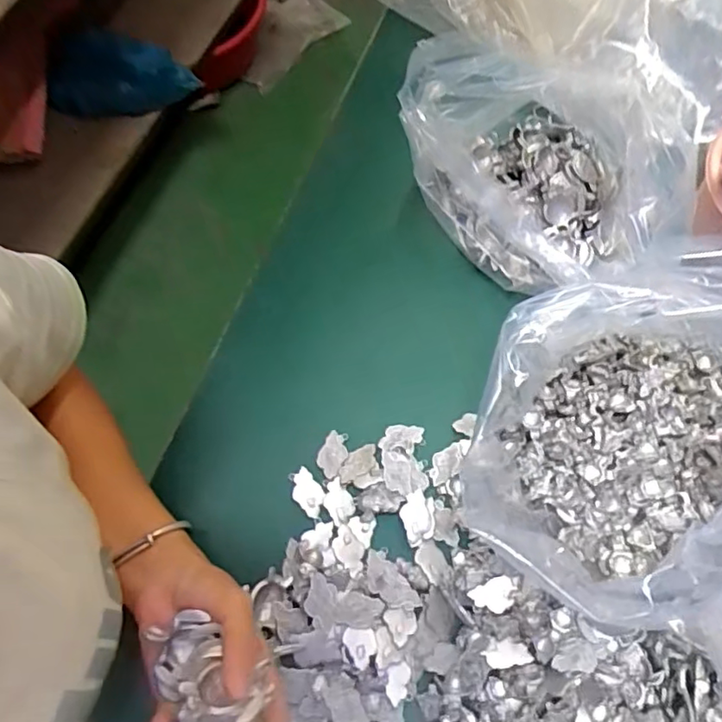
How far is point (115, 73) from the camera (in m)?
1.117
